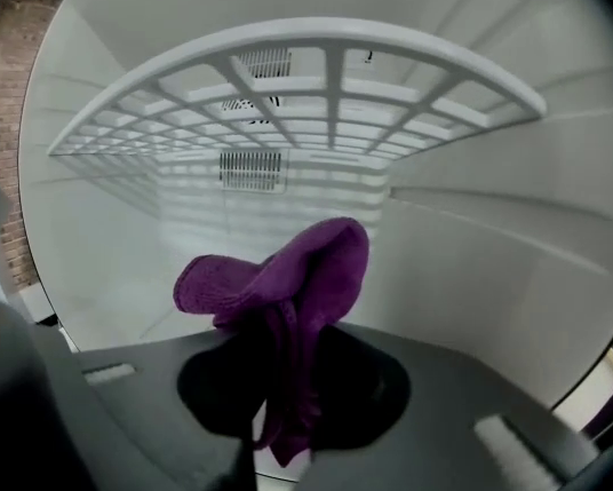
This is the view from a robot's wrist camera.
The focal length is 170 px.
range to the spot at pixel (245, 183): 0.21 m
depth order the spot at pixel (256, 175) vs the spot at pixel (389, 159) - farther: the spot at pixel (256, 175)
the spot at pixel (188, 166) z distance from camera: 0.21 m
